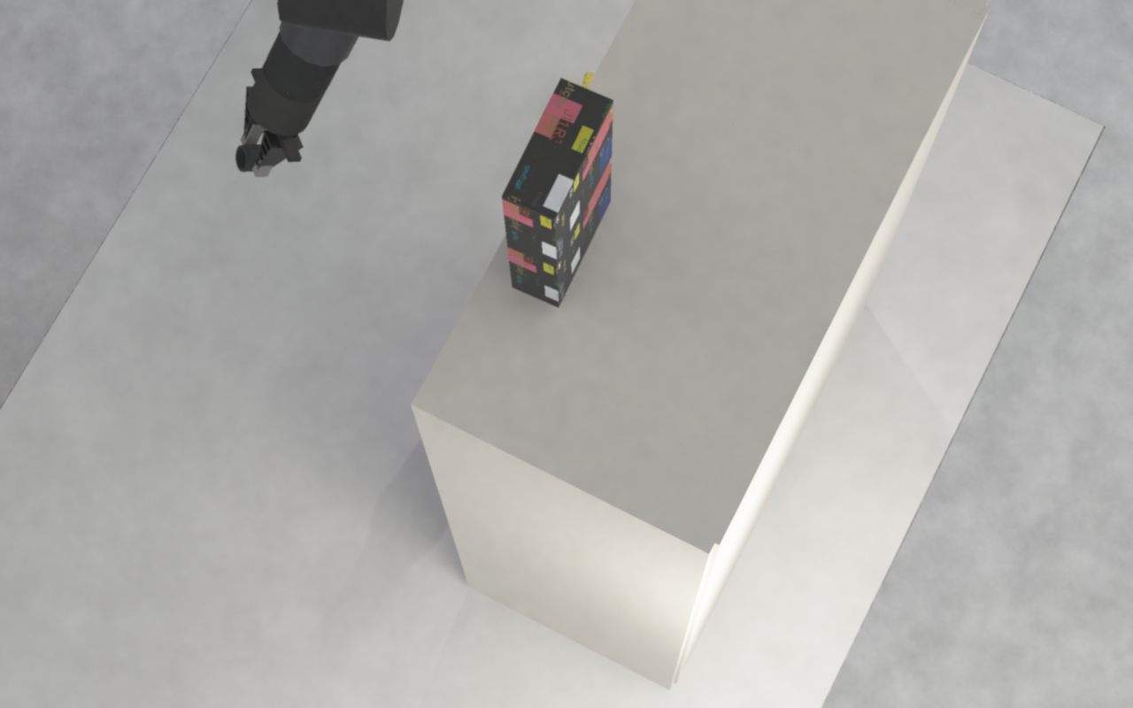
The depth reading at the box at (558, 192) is one hundred thirty-one centimetres.
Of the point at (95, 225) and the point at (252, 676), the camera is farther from the point at (95, 225).
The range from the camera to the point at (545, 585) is one hundred ninety-two centimetres.
